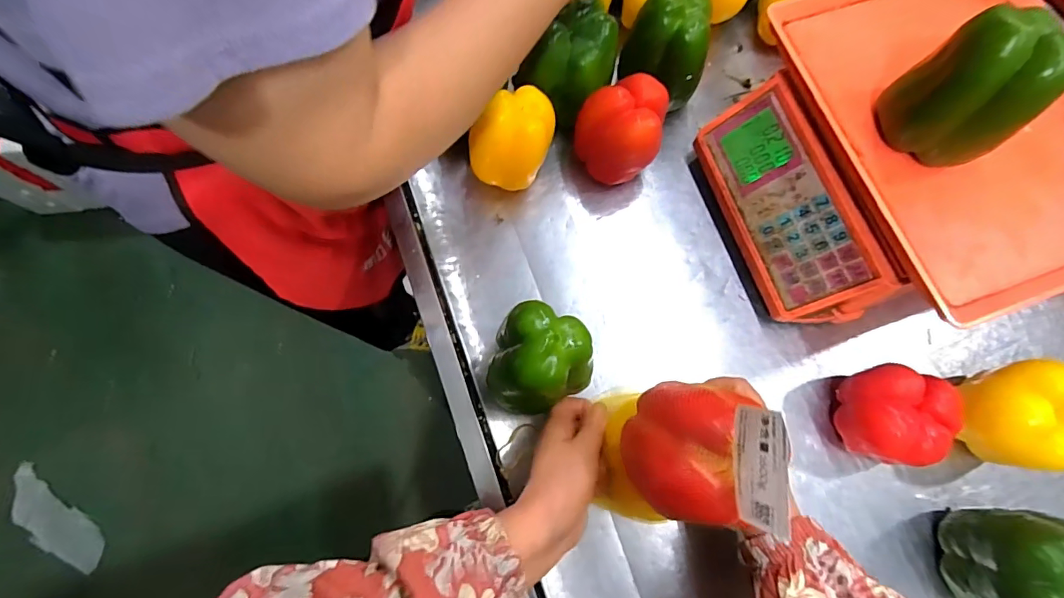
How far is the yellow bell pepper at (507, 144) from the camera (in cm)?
45.9
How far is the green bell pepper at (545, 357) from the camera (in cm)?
37.2
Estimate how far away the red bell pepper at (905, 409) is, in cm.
41.2
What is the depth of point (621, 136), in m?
0.429
